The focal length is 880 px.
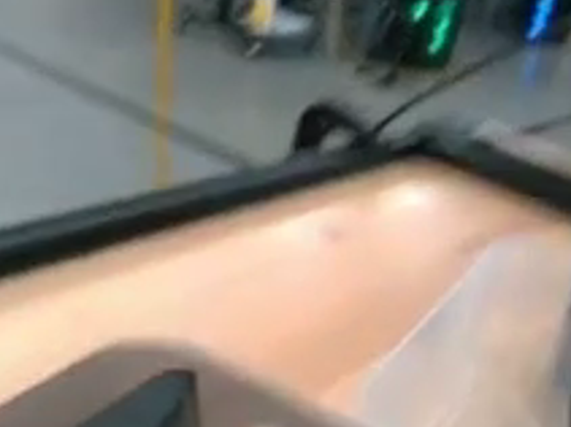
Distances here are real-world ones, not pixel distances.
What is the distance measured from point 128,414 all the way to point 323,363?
1.148ft

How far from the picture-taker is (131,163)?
2929 mm

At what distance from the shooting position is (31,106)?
326.6 cm

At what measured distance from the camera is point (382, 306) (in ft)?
1.649

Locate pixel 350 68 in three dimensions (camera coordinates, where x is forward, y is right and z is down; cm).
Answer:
(468.3, 34.7, -76.5)

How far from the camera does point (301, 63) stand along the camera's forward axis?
181.29 inches

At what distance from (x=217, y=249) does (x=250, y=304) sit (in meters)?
0.064

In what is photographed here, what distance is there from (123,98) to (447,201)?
2.989m

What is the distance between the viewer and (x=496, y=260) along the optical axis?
43.3cm

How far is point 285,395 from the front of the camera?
254 mm

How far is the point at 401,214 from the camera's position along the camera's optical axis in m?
0.642

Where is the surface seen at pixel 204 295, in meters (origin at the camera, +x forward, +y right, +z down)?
(0.472, -0.043, 0.045)

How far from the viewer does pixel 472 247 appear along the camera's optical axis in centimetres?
61.1

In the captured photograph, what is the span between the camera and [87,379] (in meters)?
0.247

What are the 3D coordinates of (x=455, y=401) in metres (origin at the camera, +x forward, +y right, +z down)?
(0.412, 0.081, 0.089)

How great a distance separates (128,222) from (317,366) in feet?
0.508

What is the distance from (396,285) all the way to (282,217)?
0.101 metres
